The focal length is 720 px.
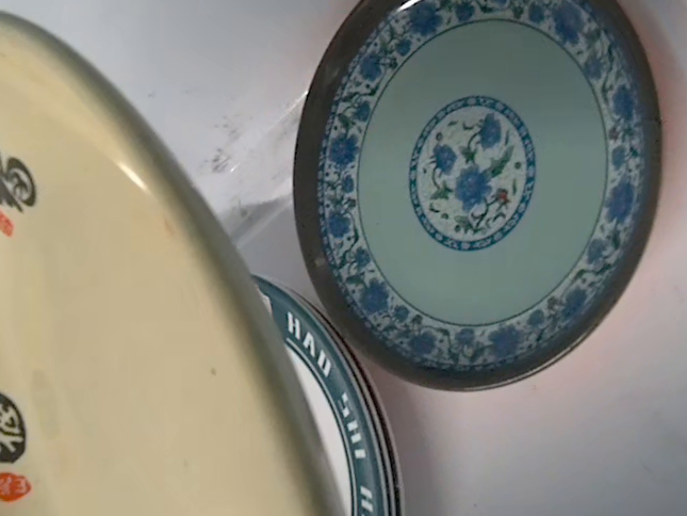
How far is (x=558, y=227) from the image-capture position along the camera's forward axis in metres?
0.23

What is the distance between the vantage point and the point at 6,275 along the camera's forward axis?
0.499ft

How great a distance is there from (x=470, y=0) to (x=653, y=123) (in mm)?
76

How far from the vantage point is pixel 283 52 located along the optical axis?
302 mm

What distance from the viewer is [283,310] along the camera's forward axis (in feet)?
0.99

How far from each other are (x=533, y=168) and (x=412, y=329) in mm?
72

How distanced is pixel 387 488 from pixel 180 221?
20.4cm

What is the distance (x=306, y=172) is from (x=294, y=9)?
0.200ft

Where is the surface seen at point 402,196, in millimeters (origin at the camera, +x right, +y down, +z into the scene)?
(23, -22, 274)

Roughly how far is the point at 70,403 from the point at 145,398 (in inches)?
1.15

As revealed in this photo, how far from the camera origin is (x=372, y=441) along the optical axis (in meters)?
0.27

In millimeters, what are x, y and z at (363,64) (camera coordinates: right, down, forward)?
(8, -70, 278)

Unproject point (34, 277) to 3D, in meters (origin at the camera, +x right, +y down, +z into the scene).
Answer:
(-0.063, 0.004, 0.147)

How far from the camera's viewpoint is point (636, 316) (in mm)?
237

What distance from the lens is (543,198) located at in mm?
234

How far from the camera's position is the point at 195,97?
314 mm

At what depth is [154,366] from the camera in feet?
0.43

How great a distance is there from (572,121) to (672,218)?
0.04 meters
